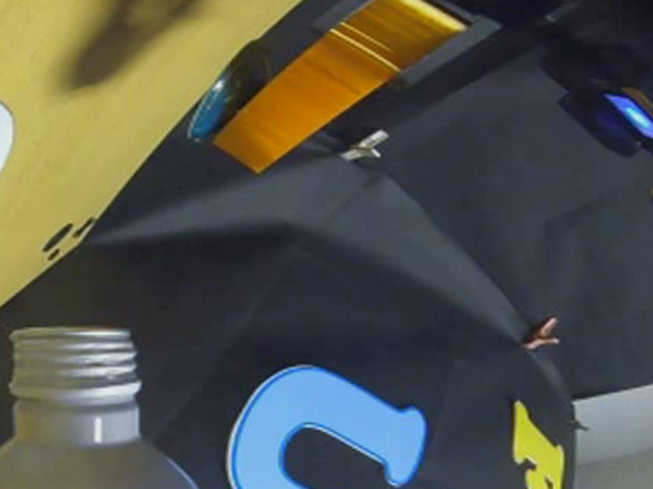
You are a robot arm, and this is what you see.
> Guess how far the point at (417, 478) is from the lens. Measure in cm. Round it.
Its depth is about 58 centimeters.
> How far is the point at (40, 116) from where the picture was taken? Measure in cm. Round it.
I'd say 25 centimeters.
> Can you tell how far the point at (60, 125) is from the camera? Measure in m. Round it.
The point at (60, 125) sits about 0.29 meters away.
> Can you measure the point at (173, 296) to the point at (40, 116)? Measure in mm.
That's roughly 389 millimeters.
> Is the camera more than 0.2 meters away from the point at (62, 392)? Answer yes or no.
No
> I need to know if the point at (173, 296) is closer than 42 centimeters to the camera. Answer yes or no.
No
